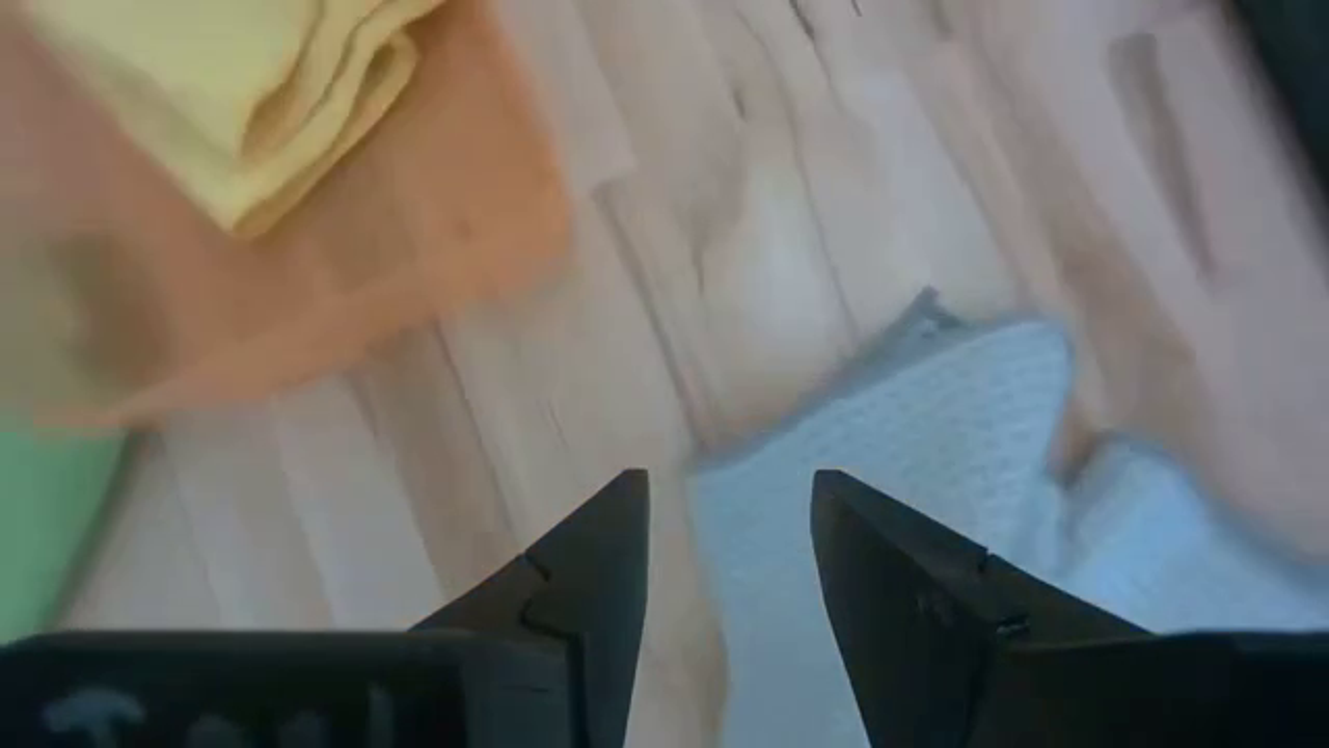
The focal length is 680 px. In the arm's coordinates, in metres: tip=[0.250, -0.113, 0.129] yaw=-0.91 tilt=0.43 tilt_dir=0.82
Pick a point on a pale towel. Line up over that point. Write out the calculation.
Pale towel: at (912, 478)
Spot straight below the gripper: (723, 452)
Error right in the image ≈ 0.063 m
Error up in the image ≈ -0.008 m
Image right, in the arm's axes = (cos(yaw), sin(yaw)) = (cos(-0.91), sin(-0.91)) = (0.614, -0.790)
Image up, in the arm's axes = (-sin(yaw), cos(yaw)) = (0.790, 0.614)
Move = error right · image right + error up · image up = 0.063 · (0.614, -0.790) + (-0.008) · (0.790, 0.614) = (0.032, -0.055) m
Target = tip + move = (0.250, -0.113) + (0.032, -0.055) = (0.282, -0.168) m
Distance to move = √(0.032² + (-0.055)²) = 0.064 m
Lined up to begin with (within 0.02 m)? 0.064 ≥ 0.02, so no
